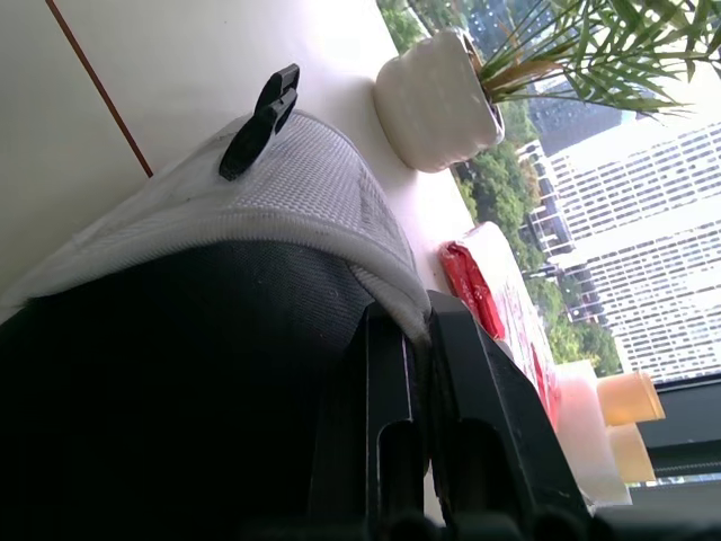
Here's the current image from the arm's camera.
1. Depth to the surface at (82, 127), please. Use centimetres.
About 13.4 centimetres
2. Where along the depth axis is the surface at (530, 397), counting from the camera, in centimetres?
About 6.5 centimetres
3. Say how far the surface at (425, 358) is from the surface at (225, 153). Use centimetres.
About 4.9 centimetres
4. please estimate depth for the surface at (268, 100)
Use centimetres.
About 9.4 centimetres
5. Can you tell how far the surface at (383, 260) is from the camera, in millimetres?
About 71 millimetres
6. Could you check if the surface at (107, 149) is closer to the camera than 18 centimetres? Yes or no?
Yes
